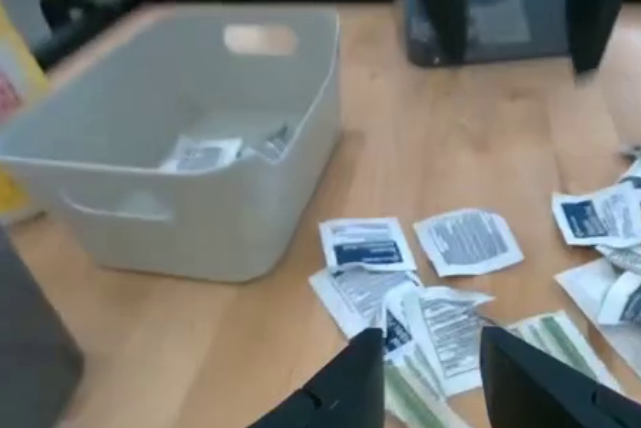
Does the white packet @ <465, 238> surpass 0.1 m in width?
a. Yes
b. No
b.
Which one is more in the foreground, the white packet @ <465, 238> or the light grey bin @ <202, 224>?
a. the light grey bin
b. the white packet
a.
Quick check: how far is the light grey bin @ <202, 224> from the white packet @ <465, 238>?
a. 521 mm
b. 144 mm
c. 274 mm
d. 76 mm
b.
